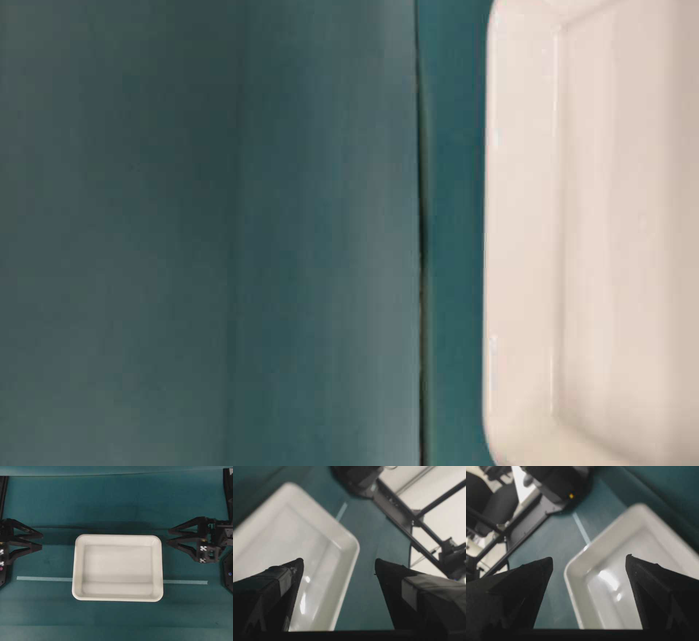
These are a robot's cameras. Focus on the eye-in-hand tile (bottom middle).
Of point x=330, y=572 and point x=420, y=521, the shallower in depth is point x=330, y=572.
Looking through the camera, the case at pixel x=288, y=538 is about fifty centimetres away.
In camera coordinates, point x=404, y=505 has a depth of ninety-five centimetres.
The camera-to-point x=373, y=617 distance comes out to fifty-four centimetres.
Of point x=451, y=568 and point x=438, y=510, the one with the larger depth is point x=438, y=510.
